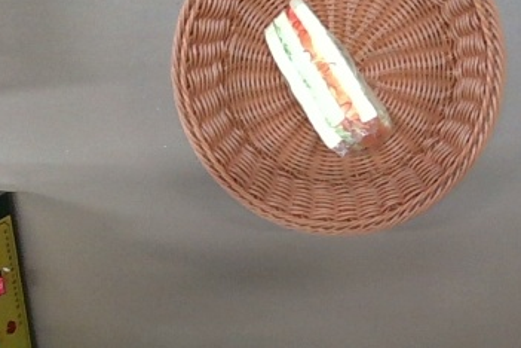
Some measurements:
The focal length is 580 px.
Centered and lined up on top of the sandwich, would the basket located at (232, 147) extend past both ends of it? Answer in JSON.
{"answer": "yes"}
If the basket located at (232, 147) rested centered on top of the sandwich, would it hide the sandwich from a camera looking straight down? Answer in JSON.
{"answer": "yes"}
